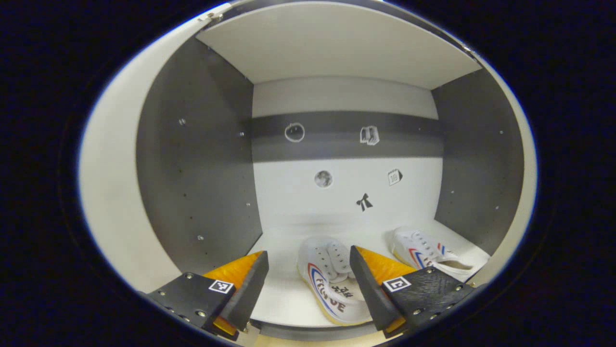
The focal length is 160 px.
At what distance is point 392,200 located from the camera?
1.117ft

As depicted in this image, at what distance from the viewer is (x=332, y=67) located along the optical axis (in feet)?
0.872

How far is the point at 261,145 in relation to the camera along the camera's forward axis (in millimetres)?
345

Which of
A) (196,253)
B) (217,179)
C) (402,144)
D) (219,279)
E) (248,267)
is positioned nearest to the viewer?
(219,279)

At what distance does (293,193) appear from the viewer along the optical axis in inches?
14.19

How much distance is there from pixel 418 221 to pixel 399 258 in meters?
0.203

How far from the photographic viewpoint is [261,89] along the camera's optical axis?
12.57 inches

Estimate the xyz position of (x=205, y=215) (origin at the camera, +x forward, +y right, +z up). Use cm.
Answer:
(18.2, -14.8, -6.4)

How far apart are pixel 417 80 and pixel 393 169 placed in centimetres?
29.4

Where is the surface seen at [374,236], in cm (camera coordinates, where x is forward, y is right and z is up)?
(32.7, 16.5, -16.8)

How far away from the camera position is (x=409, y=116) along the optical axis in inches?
11.67

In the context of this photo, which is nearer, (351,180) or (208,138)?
(208,138)

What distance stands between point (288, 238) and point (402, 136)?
40.1cm

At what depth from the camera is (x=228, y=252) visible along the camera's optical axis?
0.724ft

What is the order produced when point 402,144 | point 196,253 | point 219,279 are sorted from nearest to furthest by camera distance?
point 219,279
point 196,253
point 402,144

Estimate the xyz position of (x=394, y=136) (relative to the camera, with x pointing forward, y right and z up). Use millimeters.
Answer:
(312, 206, 108)

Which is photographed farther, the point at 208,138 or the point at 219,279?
the point at 208,138

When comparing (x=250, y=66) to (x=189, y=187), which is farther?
(x=250, y=66)

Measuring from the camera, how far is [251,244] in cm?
31.4

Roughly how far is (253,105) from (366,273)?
410 mm

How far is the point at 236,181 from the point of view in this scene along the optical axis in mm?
276

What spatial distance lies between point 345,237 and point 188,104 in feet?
1.401

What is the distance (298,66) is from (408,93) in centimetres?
29.0
